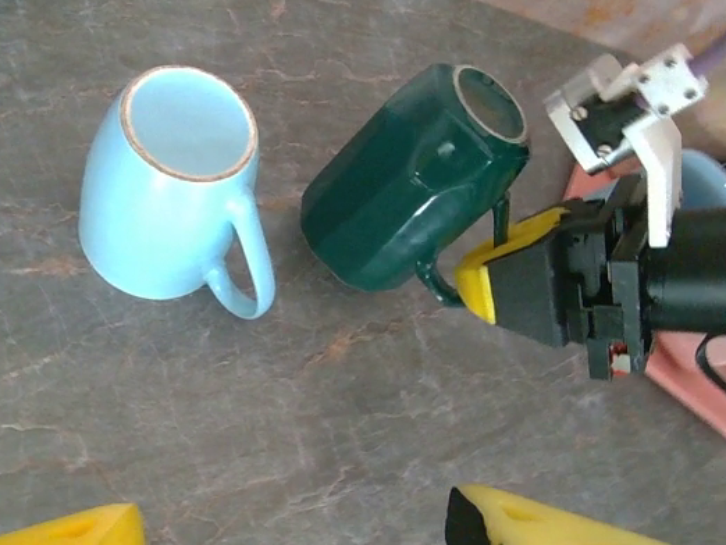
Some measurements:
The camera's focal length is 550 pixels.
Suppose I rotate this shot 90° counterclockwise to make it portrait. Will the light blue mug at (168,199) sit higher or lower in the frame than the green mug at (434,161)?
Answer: Lower
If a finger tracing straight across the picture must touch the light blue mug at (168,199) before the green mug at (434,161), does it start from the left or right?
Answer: Left
